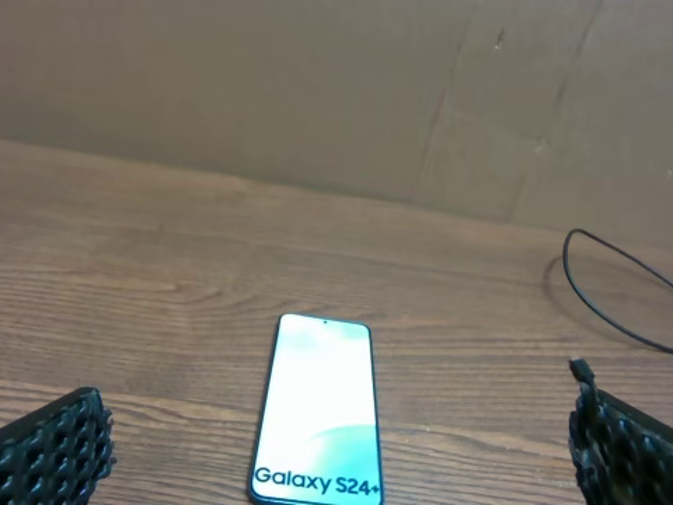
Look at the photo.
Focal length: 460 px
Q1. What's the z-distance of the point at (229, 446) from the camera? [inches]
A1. about 10.6 in

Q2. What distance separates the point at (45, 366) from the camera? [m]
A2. about 0.290 m

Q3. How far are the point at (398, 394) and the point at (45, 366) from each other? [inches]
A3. about 9.4 in

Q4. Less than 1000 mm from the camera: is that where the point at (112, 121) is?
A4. yes

